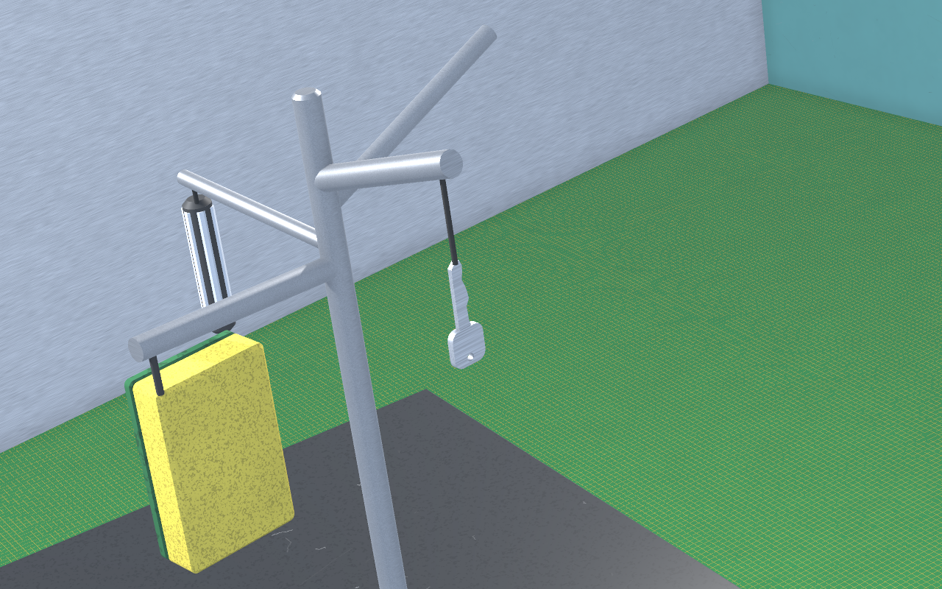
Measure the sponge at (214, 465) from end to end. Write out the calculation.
Real size ≈ 10.3 cm
Opposite edges: (189, 348), (234, 551)
Size in pixels = √((234 − 189)² + (551 − 348)²) = 208 px
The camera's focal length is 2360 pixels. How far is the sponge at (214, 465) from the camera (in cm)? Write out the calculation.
Depth = focal length × real size ÷ size in pixels = 2360 × 10.3 ÷ 208 = 116.9 cm
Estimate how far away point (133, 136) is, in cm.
367.2
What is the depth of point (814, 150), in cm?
428.8
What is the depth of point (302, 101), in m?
1.116
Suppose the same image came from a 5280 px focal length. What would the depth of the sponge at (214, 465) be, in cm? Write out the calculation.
Depth = focal length × real size ÷ size in pixels = 5280 × 10.3 ÷ 208 = 261.5 cm
